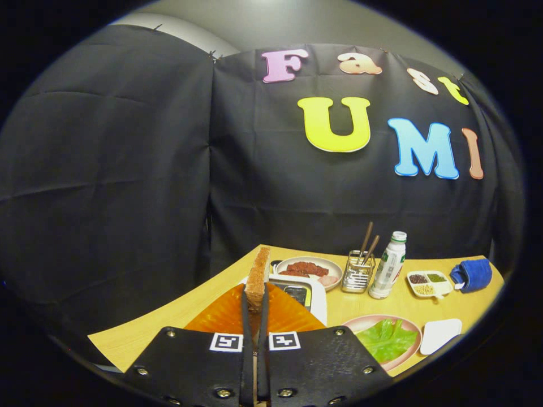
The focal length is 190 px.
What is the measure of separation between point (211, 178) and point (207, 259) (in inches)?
20.29

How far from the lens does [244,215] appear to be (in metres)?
0.890

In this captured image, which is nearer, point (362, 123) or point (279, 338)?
point (279, 338)

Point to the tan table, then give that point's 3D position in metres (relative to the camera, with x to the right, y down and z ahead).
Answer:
(206, 294), at (-0.169, 0.277, 0.416)

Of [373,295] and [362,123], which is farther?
[362,123]

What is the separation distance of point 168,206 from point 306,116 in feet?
2.500

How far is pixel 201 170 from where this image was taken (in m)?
0.865

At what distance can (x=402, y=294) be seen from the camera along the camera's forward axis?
0.364 metres

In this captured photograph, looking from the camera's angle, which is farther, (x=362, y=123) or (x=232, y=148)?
(x=232, y=148)

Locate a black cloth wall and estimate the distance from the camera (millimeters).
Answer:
[116,186], 482 millimeters

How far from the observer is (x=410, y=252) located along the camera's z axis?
645mm

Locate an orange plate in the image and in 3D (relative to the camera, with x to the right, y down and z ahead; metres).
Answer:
(223, 314), at (-0.026, 0.072, 0.085)

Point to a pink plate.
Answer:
(416,328)

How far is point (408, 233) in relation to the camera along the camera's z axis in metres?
0.647

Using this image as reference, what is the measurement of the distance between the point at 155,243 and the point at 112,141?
0.505m

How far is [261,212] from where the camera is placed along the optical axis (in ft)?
2.818

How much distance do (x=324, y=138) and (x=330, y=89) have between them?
31.9 centimetres

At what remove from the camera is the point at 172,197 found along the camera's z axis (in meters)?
0.726

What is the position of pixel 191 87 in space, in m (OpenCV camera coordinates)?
(-0.387, -0.689, 0.697)

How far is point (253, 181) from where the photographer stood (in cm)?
85.1

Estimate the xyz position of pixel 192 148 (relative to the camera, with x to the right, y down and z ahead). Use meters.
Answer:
(-0.371, -0.308, 0.795)
